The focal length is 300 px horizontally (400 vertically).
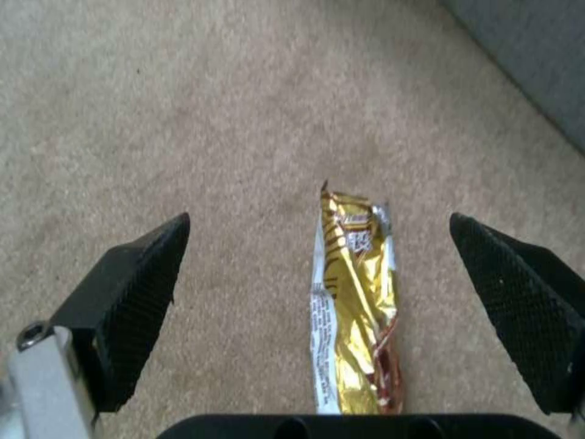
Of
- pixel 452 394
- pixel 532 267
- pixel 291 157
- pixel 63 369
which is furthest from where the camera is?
pixel 291 157

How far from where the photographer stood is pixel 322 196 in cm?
23.3

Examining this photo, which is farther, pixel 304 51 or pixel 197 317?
pixel 304 51

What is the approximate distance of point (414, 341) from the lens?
0.218m

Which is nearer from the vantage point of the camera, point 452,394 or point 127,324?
point 127,324

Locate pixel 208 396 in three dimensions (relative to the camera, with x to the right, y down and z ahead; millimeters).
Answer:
(-61, 94, 208)

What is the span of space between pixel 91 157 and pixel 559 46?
409 mm

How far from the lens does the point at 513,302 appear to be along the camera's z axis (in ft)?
0.290

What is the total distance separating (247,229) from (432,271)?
0.491ft

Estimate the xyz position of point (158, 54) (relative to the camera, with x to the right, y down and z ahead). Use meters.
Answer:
(-0.139, -0.126, 0.302)

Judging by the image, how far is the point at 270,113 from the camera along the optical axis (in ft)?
0.911

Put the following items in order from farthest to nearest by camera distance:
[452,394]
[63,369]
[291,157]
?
[291,157] > [452,394] > [63,369]

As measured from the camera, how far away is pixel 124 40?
0.309 metres

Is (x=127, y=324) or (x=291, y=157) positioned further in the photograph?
(x=291, y=157)

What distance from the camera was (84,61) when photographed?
0.300m

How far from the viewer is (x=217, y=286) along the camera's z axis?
0.231 metres

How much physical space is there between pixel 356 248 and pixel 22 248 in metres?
0.268

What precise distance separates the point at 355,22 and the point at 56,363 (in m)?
0.327

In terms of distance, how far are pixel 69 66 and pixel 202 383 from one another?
0.901 feet

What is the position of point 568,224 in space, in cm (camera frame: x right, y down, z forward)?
(22.6, 0.4, 24.4)

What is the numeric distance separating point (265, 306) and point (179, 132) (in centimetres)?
14.6

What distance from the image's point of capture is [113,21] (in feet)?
1.047

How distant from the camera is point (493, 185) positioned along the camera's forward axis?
0.255 m
